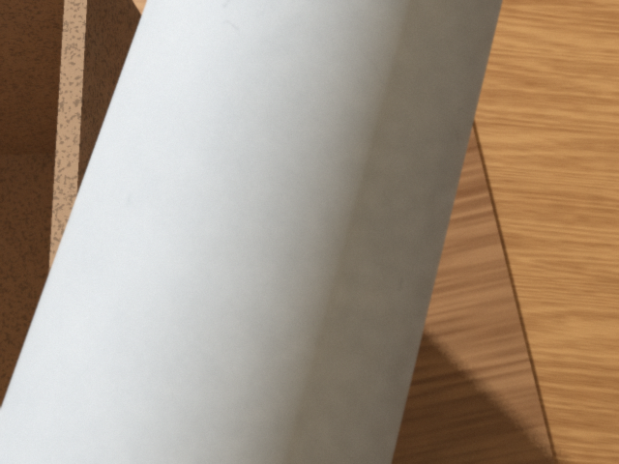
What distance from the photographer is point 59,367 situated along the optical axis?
21.7 cm

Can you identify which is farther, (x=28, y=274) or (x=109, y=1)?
(x=28, y=274)

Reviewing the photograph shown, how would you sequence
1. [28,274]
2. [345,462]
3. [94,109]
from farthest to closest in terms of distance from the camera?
[28,274] > [94,109] > [345,462]

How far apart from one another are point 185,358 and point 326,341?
24mm

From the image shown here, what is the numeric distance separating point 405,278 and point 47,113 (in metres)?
0.42

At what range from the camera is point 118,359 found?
0.21 meters

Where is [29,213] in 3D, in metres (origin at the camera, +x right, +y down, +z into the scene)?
(-0.147, -0.010, 0.676)

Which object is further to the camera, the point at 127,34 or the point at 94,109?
the point at 127,34

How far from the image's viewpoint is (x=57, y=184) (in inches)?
17.42

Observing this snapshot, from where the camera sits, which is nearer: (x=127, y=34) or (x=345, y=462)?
(x=345, y=462)

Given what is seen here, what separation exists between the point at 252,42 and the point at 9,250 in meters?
0.47

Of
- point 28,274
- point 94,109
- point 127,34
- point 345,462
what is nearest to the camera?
point 345,462

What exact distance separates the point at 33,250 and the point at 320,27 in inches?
18.26

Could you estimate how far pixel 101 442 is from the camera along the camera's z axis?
206mm

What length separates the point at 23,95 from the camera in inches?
23.64

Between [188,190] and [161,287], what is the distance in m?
0.02

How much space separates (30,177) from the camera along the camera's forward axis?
681 millimetres

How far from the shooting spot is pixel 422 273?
24.0 cm

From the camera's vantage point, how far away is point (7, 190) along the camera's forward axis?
26.81 inches

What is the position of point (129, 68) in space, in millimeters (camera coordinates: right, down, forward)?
(-35, -32, 253)

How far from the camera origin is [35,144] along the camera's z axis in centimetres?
66.9

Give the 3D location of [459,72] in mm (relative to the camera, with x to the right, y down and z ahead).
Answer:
(29, -31, 249)

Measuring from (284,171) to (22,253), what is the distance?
0.47 metres
